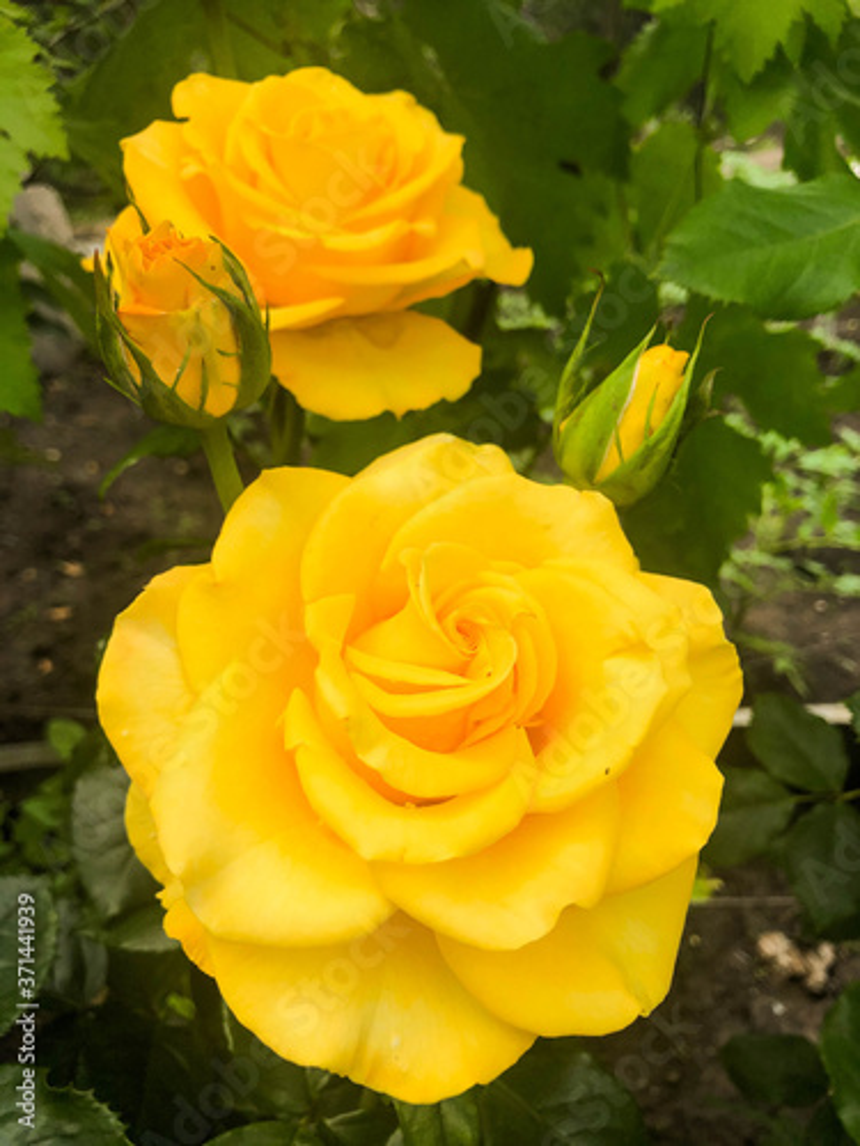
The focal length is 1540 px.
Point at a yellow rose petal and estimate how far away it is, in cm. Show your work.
Pixel: (370, 1011)
Endpoints: (214, 966), (521, 1053)
Size in the image = √((521 − 214)² + (1053 − 966)²) = 319 px
True size ≈ 5.0 cm
Distance from the camera = focal length × true size ÷ size in the image = 1540 × 5.0 ÷ 319 = 24.1 cm
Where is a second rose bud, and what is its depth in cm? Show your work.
Pixel: (180, 324)
Endpoints: (122, 214), (225, 413)
Size in the image = √((225 − 122)² + (413 − 214)²) = 224 px
True size ≈ 3.9 cm
Distance from the camera = focal length × true size ÷ size in the image = 1540 × 3.9 ÷ 224 = 26.8 cm
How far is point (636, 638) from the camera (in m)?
0.24
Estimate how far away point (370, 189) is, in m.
0.31
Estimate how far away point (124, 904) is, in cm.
36.4
